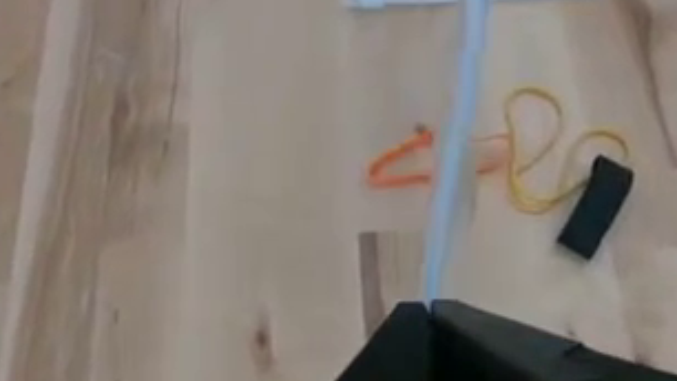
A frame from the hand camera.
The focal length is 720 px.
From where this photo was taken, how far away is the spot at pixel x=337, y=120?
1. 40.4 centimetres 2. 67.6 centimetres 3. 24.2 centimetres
1. 40.4 centimetres
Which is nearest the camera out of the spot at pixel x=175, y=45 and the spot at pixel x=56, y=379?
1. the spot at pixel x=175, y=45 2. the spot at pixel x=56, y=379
2. the spot at pixel x=56, y=379
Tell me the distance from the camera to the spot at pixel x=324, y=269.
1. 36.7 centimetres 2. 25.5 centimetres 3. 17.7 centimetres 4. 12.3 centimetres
1. 36.7 centimetres
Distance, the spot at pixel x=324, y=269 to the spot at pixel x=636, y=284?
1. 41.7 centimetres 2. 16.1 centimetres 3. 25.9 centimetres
2. 16.1 centimetres
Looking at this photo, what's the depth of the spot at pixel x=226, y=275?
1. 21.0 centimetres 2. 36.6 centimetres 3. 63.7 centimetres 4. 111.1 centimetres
2. 36.6 centimetres
